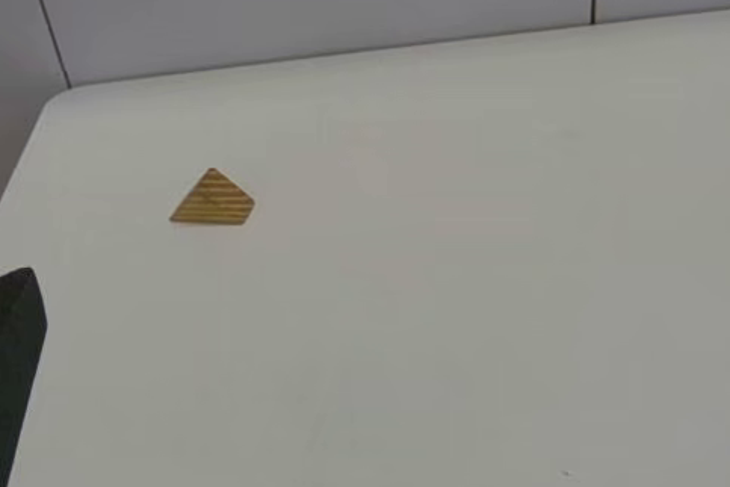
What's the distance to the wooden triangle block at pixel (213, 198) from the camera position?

59.7 cm.

